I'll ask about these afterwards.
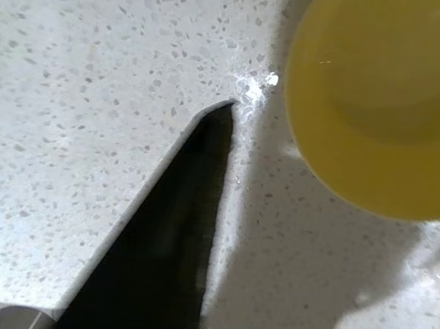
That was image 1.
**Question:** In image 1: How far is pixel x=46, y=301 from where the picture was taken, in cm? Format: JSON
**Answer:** {"result_cm": 31.9}

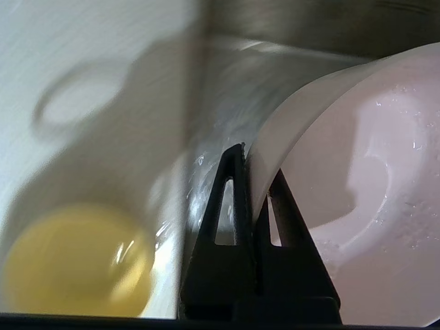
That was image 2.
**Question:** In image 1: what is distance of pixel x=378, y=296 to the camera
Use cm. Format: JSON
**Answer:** {"result_cm": 28.8}

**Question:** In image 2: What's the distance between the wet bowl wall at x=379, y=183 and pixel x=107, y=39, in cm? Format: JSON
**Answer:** {"result_cm": 26.3}

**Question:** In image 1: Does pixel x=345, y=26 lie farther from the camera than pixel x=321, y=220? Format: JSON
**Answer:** {"result": false}

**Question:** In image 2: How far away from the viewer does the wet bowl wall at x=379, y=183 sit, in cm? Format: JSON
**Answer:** {"result_cm": 16.3}

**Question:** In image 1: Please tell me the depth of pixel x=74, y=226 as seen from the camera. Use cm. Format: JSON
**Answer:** {"result_cm": 28.7}

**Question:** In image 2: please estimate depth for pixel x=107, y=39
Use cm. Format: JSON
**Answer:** {"result_cm": 28.3}

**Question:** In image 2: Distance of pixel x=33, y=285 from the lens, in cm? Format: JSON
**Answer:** {"result_cm": 27.3}

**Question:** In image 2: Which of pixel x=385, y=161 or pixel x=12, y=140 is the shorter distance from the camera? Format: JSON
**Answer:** {"result": "pixel x=385, y=161"}

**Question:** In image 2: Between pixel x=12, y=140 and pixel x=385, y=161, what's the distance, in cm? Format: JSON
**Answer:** {"result_cm": 31.3}

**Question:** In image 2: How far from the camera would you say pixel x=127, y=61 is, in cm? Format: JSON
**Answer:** {"result_cm": 28.9}

